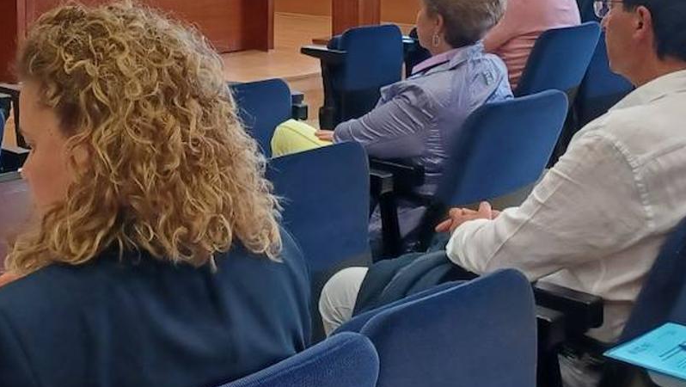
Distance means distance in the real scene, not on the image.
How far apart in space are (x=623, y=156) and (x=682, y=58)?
1.12 feet

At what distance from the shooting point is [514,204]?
12.2ft

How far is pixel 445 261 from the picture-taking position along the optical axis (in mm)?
2567

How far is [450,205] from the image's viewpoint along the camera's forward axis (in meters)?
3.41

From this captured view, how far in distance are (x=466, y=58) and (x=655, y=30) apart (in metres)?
1.16

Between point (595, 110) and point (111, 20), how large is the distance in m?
4.24

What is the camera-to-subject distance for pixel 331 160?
9.14ft

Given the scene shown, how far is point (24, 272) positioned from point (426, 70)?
246cm

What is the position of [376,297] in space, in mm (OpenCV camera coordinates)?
(65, 210, 2549)

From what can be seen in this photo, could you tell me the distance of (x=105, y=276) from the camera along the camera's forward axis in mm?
1299

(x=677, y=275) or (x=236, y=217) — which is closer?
(x=236, y=217)

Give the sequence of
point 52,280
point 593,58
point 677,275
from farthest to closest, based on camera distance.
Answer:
1. point 593,58
2. point 677,275
3. point 52,280

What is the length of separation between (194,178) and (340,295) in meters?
1.45

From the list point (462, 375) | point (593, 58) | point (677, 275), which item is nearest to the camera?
point (462, 375)

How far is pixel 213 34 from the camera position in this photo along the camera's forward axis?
27.6ft

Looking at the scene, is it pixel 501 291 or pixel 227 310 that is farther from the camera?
pixel 501 291

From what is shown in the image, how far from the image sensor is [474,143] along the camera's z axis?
3.33 m

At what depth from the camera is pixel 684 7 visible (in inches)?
97.8

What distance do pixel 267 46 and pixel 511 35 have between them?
3813 mm

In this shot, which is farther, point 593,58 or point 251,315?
point 593,58

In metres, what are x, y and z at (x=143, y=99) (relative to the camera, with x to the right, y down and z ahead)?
(-0.23, -0.11, 1.39)

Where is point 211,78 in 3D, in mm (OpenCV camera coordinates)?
(-156, -137, 1470)

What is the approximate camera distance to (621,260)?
2328mm
